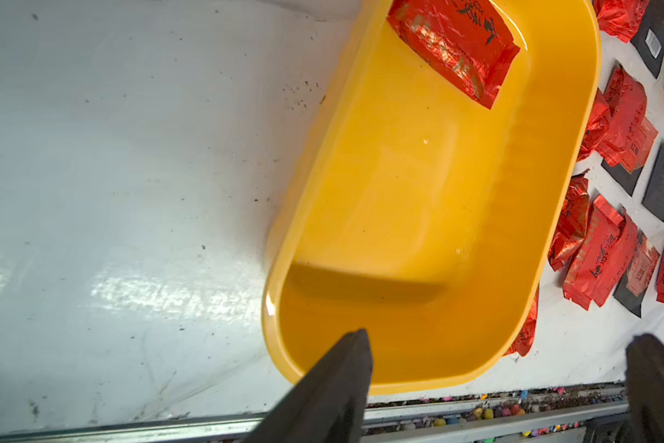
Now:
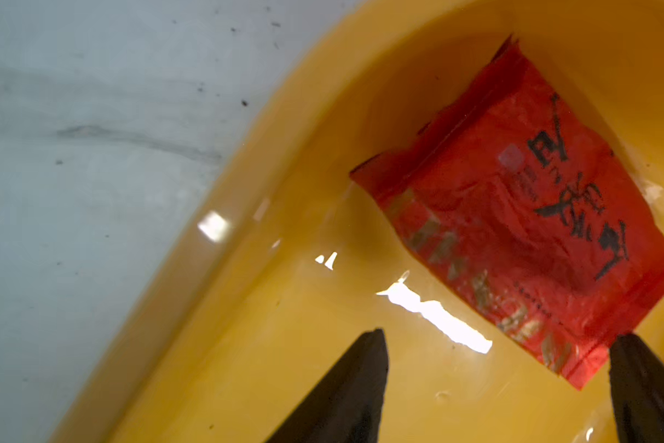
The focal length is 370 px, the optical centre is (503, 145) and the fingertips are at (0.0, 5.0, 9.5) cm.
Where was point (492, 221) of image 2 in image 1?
[442, 15]
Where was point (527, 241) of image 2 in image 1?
[457, 25]
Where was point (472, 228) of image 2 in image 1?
[435, 17]
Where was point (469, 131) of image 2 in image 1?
out of view
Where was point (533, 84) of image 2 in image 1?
out of view
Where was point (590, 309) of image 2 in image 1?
[486, 61]
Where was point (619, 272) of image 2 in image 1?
[494, 42]
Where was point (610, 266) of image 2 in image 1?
[490, 39]
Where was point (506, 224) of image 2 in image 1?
[447, 16]
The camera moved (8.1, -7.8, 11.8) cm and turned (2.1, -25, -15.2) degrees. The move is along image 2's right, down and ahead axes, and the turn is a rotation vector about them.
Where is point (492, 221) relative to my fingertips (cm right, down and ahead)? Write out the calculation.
Same point in image 1: (442, 15)
Lens distortion: small, but non-square pixels can throw off triangulation
Estimated depth ≈ 9.7 cm
Right of the camera = (x − centre x) × depth / focal length = (492 − 503) × 9.7 / 370 = -0.3 cm
Down from the camera = (y − centre y) × depth / focal length = (221 − 145) × 9.7 / 370 = 2.0 cm
From the fingertips = (right, down, depth) − fingertips = (-0.3, 2.0, 9.7) − (0.0, 5.0, 9.5) = (-0.3, -3.0, 0.2) cm
Between the fingers? no
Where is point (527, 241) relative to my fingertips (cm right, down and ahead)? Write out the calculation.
Same point in image 1: (457, 25)
Lens distortion: small, but non-square pixels can throw off triangulation
Estimated depth ≈ 10.0 cm
Right of the camera ≈ 0.6 cm
Down from the camera ≈ 2.4 cm
From the fingertips = (right, down, depth) − fingertips = (0.6, 2.4, 10.0) − (0.0, 5.0, 9.5) = (0.6, -2.6, 0.5) cm
Between the fingers? no
